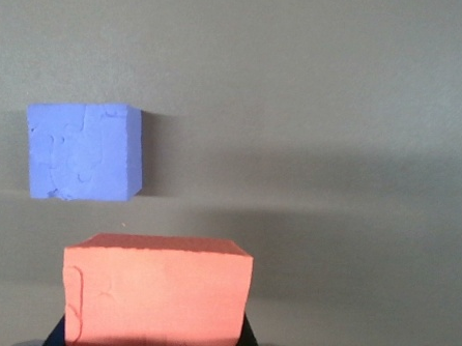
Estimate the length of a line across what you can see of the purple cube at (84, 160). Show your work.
Actual span ≈ 5.9 cm
Endpoints: (84, 104), (84, 200)
Span in pixels = 200 - 104 = 96 px
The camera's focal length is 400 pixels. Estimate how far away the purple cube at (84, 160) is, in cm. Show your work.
Distance = focal length · actual span / span in pixels = 400 · 5.9 / 96 = 24.6 cm
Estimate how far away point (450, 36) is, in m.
0.277
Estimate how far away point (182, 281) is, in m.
0.129
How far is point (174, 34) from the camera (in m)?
0.288
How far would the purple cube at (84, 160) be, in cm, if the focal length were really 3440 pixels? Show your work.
Distance = focal length · actual span / span in pixels = 3440 · 5.9 / 96 = 211.4 cm
